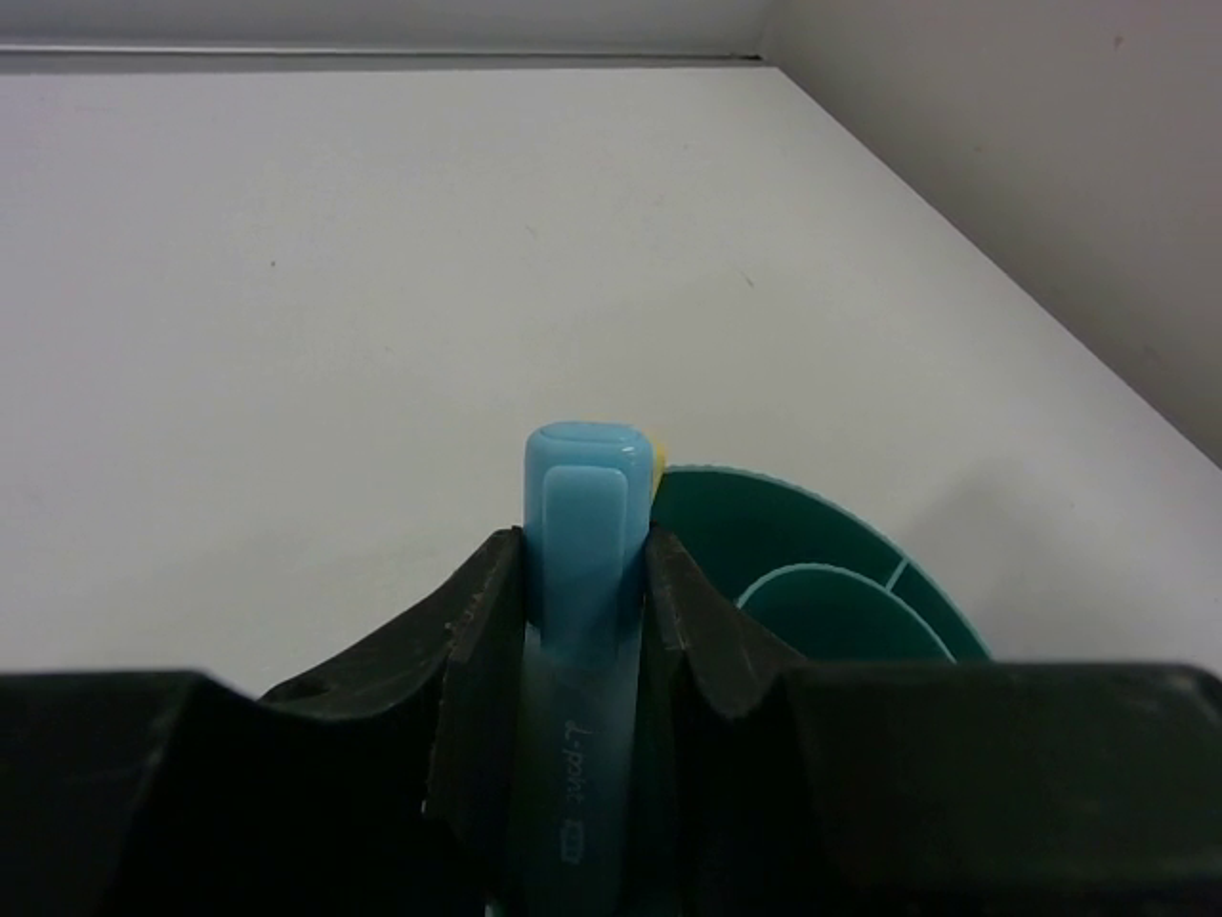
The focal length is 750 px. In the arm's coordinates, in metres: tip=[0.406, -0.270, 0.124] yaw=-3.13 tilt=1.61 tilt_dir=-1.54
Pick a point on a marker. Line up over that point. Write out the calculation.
Marker: pixel (583, 518)
Where the gripper would land: (584, 552)
Gap right in the image ≈ -0.007 m
Gap up in the image ≈ -0.010 m (measured parallel to the ground, though from here the point appears above the landing spot)
Image right, in the arm's axes = (cos(yaw), sin(yaw)) = (cos(-3.13), sin(-3.13)) = (-1.000, -0.012)
Image up, in the arm's axes = (-sin(yaw), cos(yaw)) = (0.012, -1.000)
Move = gap right × image right + gap up × image up = -0.007 × (-1.000, -0.012) + (-0.010) × (0.012, -1.000) = (0.007, 0.010) m
Goal = tip + move = (0.406, -0.270) + (0.007, 0.010) = (0.413, -0.260) m
Length of the move = √(0.007² + 0.010²) = 0.012 m
Lined up to begin with (within 0.02 m)? 0.012 < 0.02, so yes
